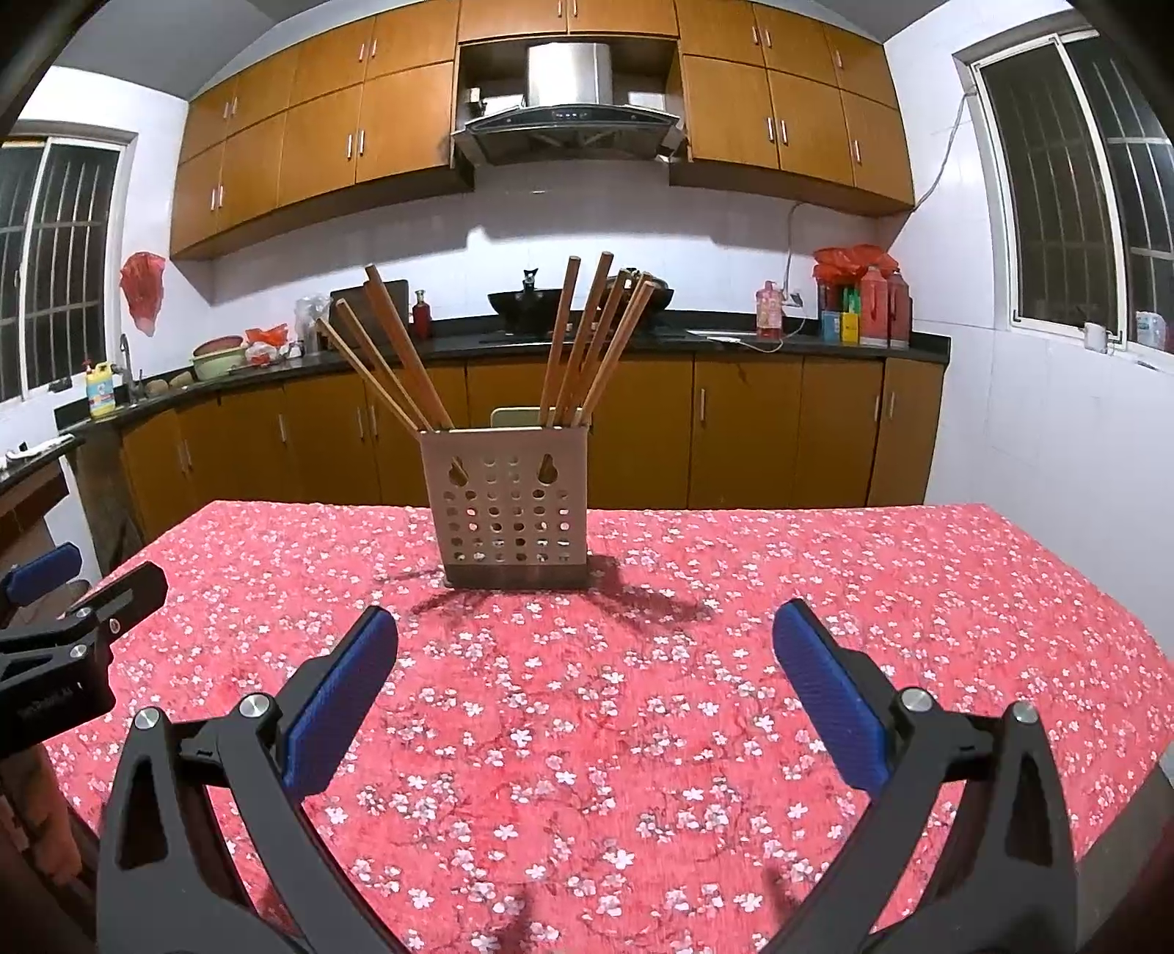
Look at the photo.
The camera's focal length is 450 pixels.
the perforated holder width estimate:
127 mm.
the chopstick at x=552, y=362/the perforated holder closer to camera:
The chopstick.
